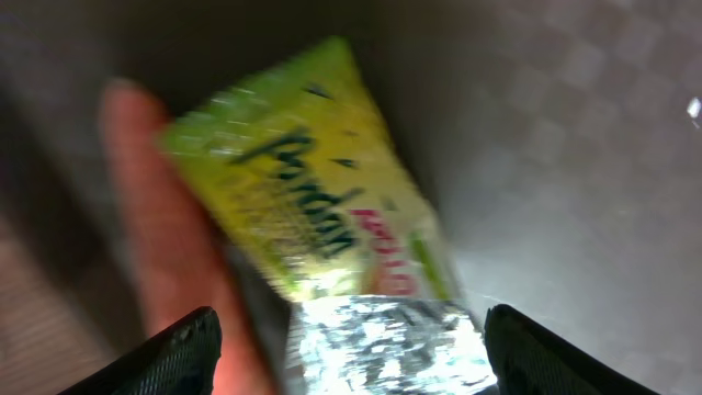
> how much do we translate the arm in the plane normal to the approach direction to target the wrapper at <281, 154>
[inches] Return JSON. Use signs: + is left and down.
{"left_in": 0.8, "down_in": -1.5}
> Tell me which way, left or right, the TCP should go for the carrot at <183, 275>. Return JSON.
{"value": "left"}
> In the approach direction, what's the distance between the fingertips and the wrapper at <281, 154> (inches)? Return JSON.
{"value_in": 1.0}
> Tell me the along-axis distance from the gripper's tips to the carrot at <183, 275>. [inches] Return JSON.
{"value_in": 0.5}
